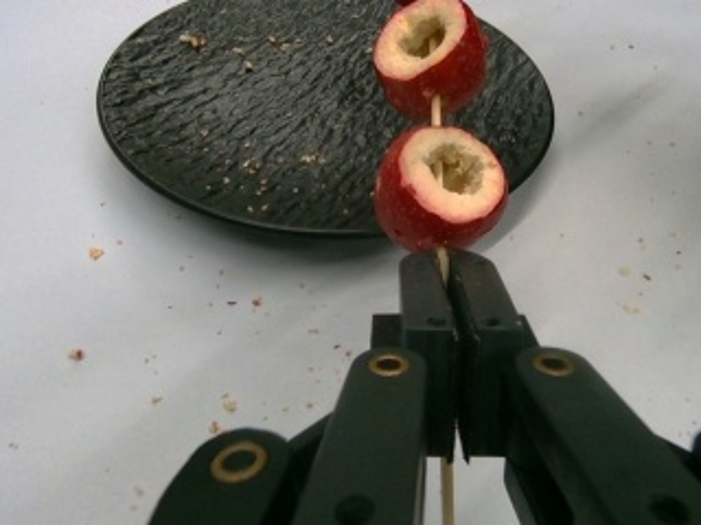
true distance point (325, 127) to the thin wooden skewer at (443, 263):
6 inches
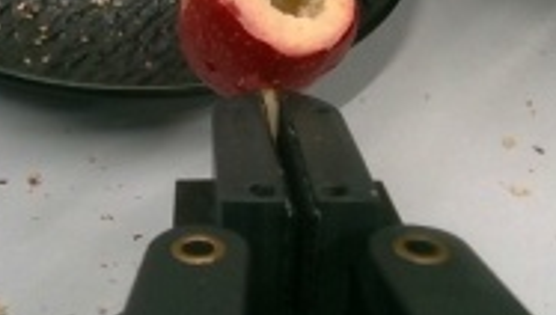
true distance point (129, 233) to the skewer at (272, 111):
3 inches
